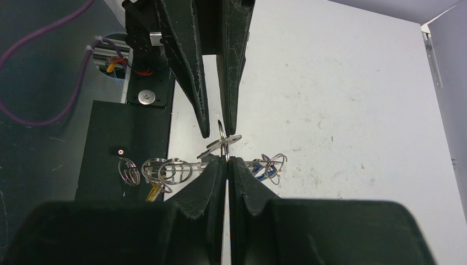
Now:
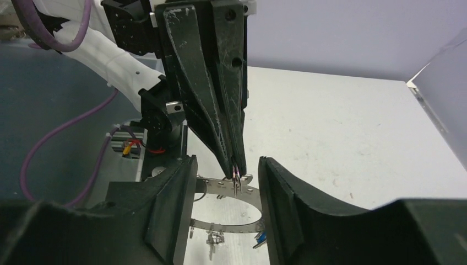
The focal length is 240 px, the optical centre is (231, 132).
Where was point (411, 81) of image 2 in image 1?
[427, 24]
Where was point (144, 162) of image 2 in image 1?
[129, 83]
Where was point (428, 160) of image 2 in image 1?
[412, 113]
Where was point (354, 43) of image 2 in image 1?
out of view
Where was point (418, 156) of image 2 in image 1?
[405, 108]
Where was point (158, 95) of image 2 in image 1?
[145, 11]
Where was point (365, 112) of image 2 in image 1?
[368, 55]
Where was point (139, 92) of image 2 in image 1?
[123, 4]
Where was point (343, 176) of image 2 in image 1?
[329, 120]
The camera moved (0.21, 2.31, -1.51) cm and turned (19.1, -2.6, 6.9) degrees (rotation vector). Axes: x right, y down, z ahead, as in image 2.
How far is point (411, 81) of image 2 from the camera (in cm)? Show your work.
Match in image 1: (427, 24)
Lens distortion: small
Without the rotation = (427, 24) rotated by (-19.1, 2.6, -6.9) degrees = (416, 87)
Parallax in y = 87 - 81 = 6 px, too small to triangulate
Estimated depth ~ 81.3 cm
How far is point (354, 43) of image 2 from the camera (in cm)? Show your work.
Match in image 1: out of view, so can't triangulate
Estimated depth ~ 68.4 cm
